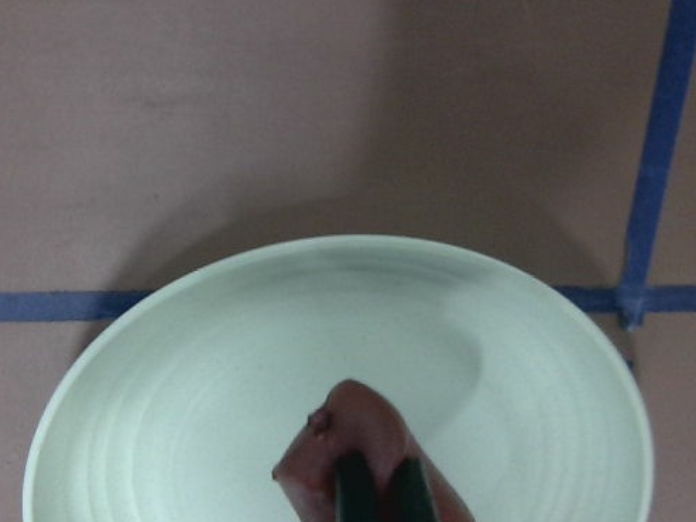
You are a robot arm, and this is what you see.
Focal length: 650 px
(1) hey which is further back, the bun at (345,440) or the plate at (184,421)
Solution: the plate
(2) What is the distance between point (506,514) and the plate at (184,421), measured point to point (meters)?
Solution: 0.118m
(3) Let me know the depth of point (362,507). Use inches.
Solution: 5.2in
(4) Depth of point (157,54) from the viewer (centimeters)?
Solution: 17.6cm
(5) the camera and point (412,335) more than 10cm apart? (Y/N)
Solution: Y
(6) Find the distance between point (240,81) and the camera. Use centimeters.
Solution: 18.1cm
